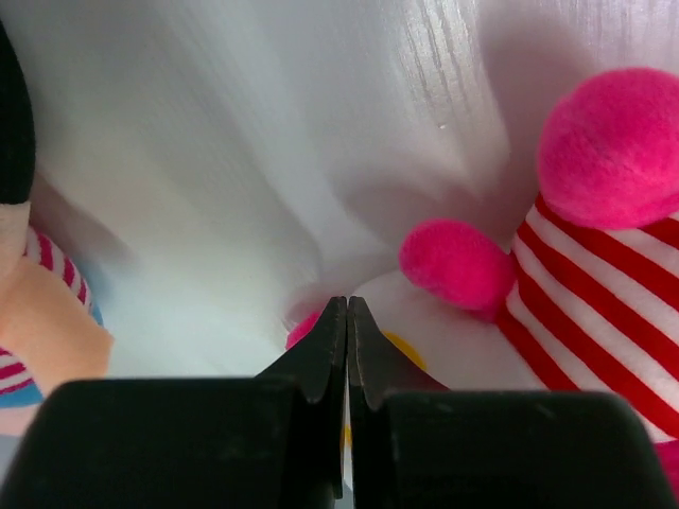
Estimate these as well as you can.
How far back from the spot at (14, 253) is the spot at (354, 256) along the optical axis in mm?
~60 millimeters
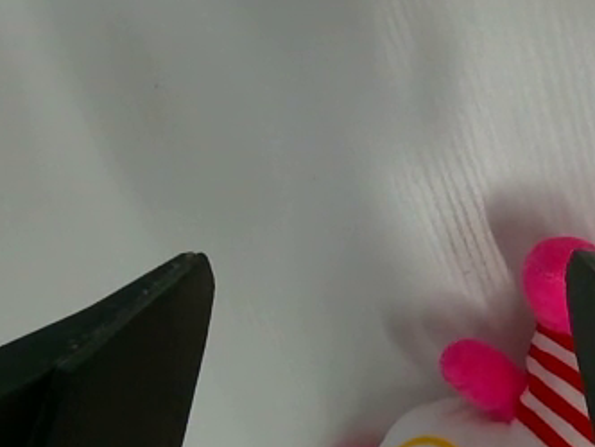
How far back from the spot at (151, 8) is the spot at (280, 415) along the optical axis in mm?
~53 millimeters
